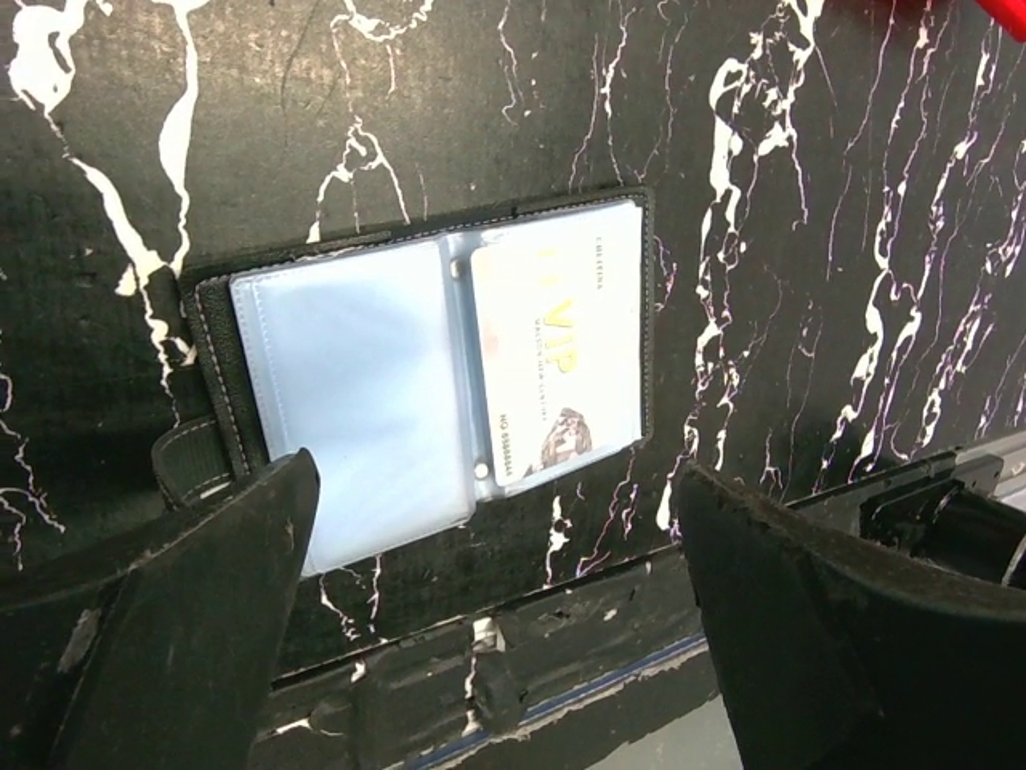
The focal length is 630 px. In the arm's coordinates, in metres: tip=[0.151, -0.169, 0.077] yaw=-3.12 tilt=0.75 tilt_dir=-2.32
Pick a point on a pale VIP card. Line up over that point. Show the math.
Pale VIP card: at (553, 361)
Going straight down, the gripper lands at: (400, 399)
Error right in the picture ≈ 0.057 m
Error up in the picture ≈ 0.002 m
Picture right, in the arm's axes = (cos(yaw), sin(yaw)) = (cos(-3.12), sin(-3.12)) = (-1.000, -0.022)
Picture up, in the arm's axes = (-sin(yaw), cos(yaw)) = (0.022, -1.000)
Move = error right × picture right + error up × picture up = 0.057 × (-1.000, -0.022) + 0.002 × (0.022, -1.000) = (-0.057, -0.003) m
New position = tip + move = (0.151, -0.169) + (-0.057, -0.003) = (0.094, -0.172) m
Length of the move = √((-0.057)² + (-0.003)²) = 0.057 m
Lined up before the move (within 0.02 m)? 0.057 ≥ 0.02, so no
